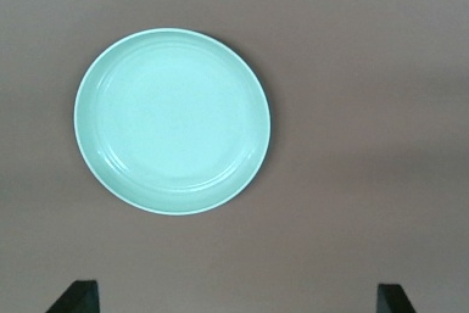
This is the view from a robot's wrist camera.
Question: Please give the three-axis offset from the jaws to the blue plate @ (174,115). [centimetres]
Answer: Left 9.0 cm / up 2.8 cm / forward 34.2 cm.

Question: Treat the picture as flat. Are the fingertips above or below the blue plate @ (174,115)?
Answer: Below.

